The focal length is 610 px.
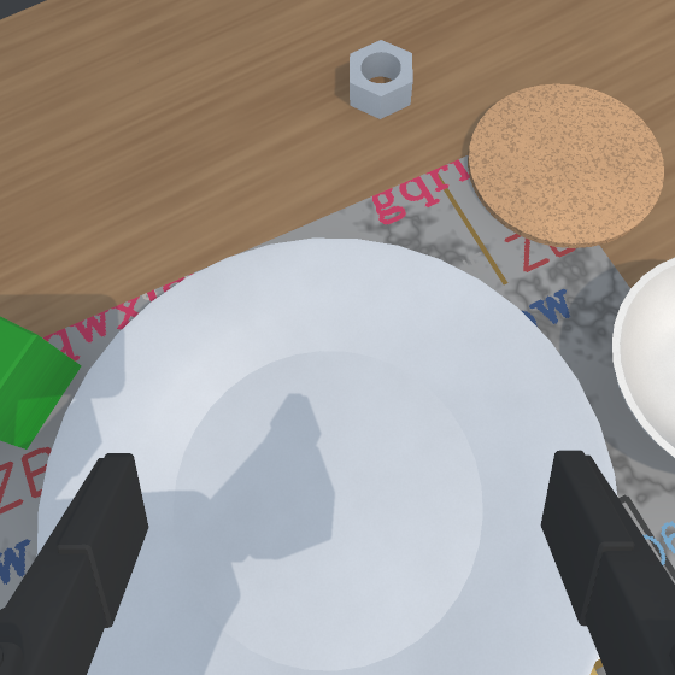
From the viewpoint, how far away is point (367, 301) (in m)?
0.271

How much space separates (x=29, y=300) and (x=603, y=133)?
293mm

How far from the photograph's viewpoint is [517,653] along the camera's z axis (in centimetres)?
21.9

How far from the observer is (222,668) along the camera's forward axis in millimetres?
227

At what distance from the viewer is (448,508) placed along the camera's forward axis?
0.809 ft

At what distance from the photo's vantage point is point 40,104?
1.101ft

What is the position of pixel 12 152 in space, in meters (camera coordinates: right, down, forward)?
(-0.172, -0.098, 0.325)

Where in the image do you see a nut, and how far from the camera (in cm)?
(380,65), 32.5 cm

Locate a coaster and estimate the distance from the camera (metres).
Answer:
[565, 165], 0.301 metres

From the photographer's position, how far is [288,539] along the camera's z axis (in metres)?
0.245

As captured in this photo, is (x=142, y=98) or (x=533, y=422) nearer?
(x=533, y=422)

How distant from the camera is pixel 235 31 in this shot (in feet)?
1.142

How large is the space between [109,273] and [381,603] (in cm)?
19.5

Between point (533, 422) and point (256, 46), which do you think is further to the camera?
point (256, 46)

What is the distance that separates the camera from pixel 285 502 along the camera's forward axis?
0.820 feet

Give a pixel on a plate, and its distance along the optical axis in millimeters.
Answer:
[334,471], 253 millimeters

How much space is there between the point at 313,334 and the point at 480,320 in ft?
0.237

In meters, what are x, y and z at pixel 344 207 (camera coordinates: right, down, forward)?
(0.003, -0.064, 0.305)

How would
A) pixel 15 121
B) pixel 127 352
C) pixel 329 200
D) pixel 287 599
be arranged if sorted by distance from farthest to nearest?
pixel 15 121 → pixel 329 200 → pixel 127 352 → pixel 287 599

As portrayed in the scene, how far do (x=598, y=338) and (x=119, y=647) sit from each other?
0.231m
